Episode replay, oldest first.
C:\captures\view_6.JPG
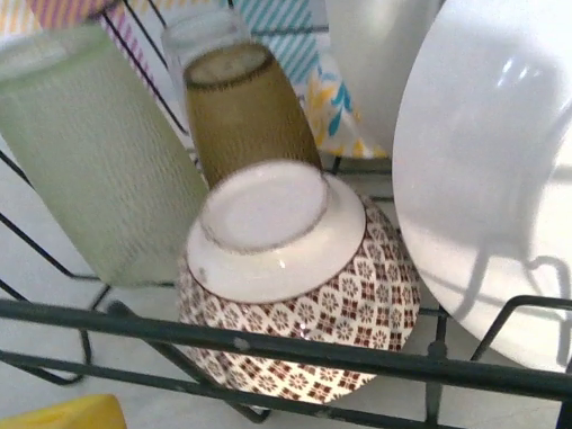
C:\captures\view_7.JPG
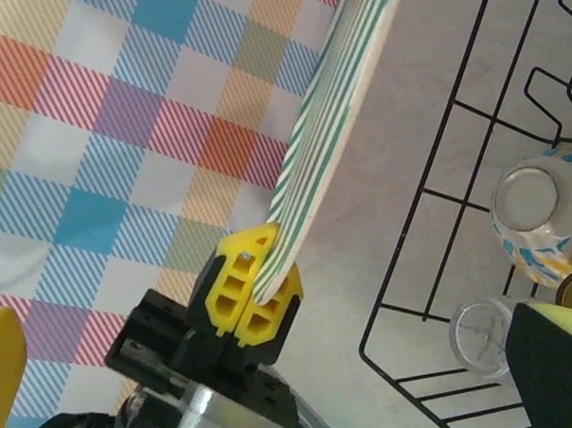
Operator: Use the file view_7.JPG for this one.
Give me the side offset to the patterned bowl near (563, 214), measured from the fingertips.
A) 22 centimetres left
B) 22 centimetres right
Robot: B
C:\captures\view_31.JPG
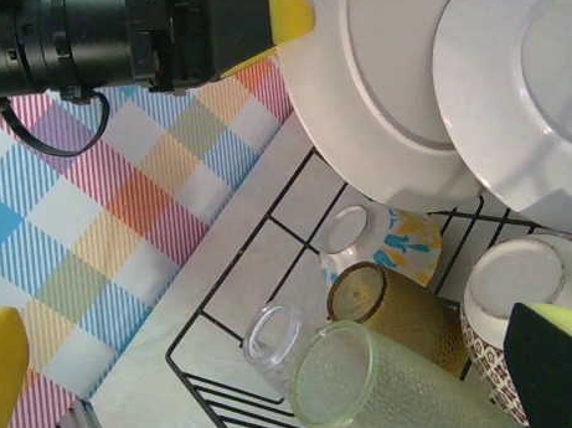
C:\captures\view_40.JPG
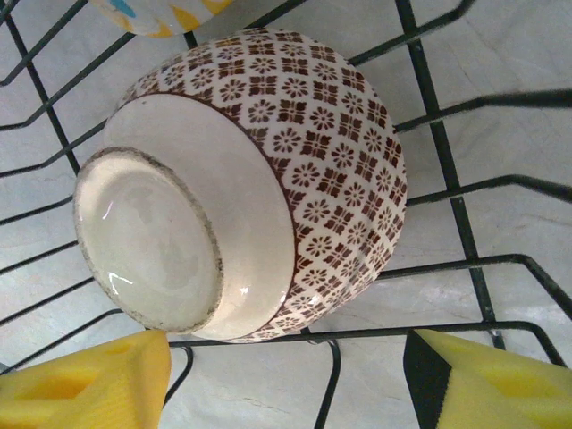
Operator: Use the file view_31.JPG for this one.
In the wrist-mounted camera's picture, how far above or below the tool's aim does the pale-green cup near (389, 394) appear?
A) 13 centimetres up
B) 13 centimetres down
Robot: B
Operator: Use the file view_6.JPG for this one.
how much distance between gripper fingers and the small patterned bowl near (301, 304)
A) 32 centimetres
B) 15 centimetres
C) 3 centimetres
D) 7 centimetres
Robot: D
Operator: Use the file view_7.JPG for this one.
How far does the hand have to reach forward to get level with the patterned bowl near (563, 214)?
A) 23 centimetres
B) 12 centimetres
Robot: A
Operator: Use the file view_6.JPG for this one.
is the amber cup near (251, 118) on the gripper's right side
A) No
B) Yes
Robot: A
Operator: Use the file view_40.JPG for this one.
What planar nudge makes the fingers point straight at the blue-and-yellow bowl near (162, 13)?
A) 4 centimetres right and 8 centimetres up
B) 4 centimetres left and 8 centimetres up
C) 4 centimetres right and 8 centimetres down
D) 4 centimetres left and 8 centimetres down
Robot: B
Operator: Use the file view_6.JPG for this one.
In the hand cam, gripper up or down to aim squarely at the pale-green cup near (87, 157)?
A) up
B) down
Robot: A
